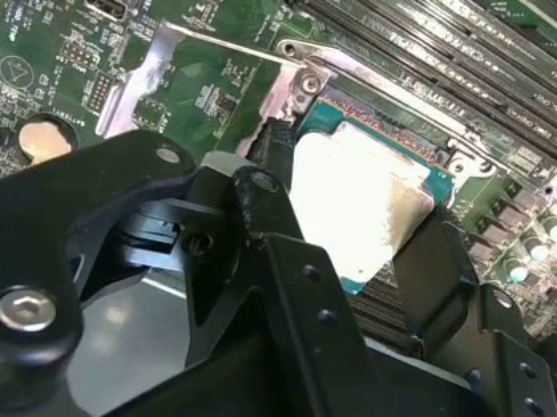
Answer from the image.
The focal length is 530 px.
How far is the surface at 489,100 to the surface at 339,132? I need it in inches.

3.8 in

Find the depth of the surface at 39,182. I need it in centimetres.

8.3 cm

